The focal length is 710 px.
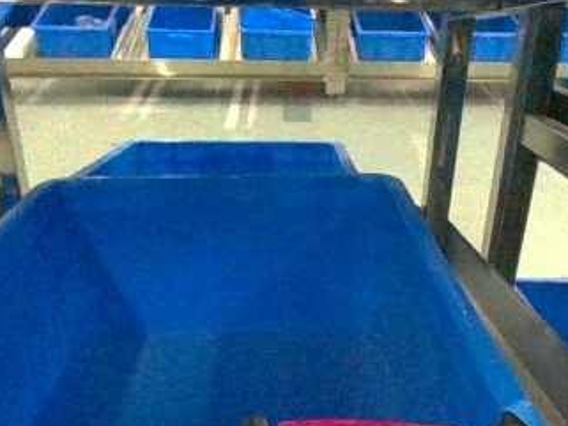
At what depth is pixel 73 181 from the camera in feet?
2.195

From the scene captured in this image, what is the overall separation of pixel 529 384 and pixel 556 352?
0.139 ft

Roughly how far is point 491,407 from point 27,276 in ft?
1.274

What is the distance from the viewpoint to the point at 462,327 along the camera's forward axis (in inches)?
15.23

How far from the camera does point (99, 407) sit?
0.593 metres

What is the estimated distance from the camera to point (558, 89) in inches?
39.83

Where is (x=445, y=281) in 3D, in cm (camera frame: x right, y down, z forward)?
(10.2, 4.4, 44.7)

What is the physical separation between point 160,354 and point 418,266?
0.954 feet

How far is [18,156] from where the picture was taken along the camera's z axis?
1114mm

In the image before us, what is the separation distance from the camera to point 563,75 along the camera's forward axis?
43.06 inches

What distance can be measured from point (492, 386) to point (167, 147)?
33.97 inches

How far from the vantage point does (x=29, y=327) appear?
561mm

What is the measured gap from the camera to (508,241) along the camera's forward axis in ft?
3.562

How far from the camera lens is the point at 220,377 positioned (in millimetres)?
638

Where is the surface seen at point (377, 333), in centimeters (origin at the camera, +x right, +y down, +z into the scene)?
(9.1, 11.8, 68.2)

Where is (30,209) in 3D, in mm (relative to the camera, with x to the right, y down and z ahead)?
(-208, -2, 597)
